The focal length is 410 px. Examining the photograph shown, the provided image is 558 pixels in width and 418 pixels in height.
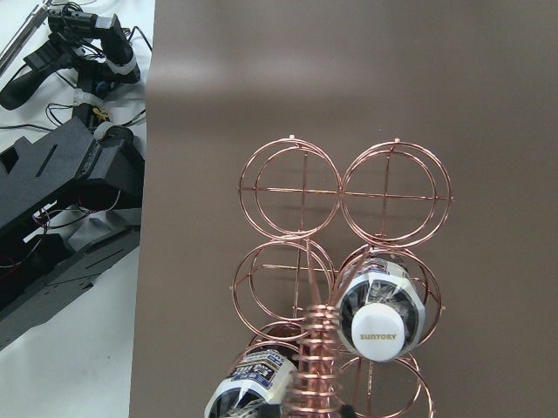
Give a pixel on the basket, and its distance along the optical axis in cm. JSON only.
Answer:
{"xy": [293, 185], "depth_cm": 48.0}

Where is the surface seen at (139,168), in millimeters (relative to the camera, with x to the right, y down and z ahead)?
(-186, -57, 542)

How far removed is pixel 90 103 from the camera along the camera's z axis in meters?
0.59

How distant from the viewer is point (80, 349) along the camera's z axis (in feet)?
1.97

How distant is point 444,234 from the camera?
458mm

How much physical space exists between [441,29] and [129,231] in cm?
43.8

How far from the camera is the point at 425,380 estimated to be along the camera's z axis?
455 millimetres

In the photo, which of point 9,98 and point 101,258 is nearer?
point 101,258

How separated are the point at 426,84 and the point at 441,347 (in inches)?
11.78

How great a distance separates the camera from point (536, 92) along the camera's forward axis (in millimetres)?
450

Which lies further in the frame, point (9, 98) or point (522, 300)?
point (9, 98)

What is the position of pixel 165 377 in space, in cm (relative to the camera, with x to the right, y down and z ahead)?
(-13.8, 20.1, 49.0)

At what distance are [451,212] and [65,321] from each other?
1.831 ft

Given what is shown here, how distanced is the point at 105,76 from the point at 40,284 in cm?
30.7

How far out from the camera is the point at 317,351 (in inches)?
11.23

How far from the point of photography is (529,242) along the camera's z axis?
1.466ft

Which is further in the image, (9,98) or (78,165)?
(9,98)

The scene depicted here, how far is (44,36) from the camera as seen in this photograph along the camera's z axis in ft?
2.05
